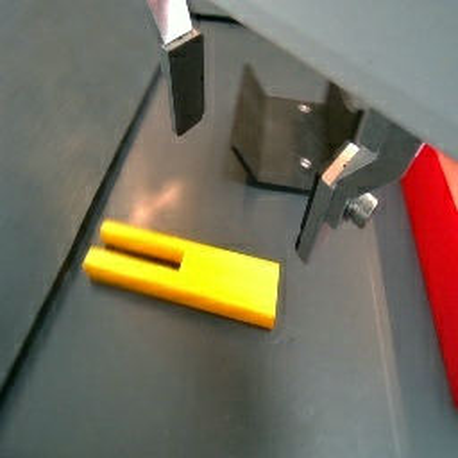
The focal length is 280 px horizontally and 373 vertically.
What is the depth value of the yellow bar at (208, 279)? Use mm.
212 millimeters

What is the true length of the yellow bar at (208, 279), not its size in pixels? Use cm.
15 centimeters

